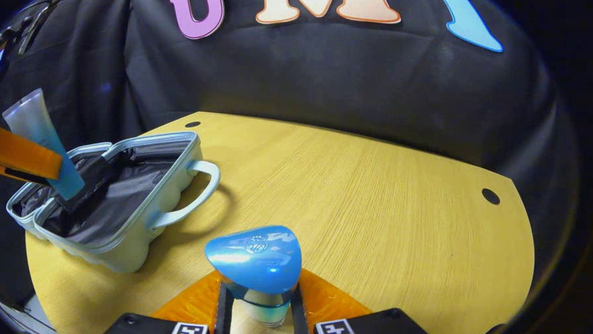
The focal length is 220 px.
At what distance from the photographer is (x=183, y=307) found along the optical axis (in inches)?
2.74

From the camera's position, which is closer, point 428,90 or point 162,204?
point 162,204

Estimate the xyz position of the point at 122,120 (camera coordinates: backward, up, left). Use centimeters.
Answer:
(-88.5, 32.6, 96.4)

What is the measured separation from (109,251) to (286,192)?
0.27 metres

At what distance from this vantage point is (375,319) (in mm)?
61

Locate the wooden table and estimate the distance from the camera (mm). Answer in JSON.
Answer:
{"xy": [378, 198], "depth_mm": 325}

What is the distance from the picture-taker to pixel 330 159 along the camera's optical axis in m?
0.44

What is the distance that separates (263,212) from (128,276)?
0.22 metres

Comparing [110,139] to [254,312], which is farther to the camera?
[110,139]

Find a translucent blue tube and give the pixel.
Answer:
(42, 138)

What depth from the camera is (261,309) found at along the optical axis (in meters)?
0.10

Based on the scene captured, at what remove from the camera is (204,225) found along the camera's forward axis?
0.27 m

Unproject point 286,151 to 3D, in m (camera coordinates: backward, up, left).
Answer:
(-0.467, 0.038, 0.020)

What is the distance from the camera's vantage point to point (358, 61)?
44.3 centimetres

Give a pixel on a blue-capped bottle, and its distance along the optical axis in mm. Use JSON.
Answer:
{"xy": [255, 264], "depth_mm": 80}

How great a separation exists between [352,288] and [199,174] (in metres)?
0.33

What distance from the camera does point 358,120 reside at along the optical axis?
53.3cm

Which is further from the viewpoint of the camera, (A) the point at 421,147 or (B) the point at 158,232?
(A) the point at 421,147

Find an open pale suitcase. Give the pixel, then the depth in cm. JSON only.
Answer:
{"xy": [114, 198], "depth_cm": 27.4}

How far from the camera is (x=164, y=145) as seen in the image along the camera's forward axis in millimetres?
370

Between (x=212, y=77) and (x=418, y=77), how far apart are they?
2.095 ft
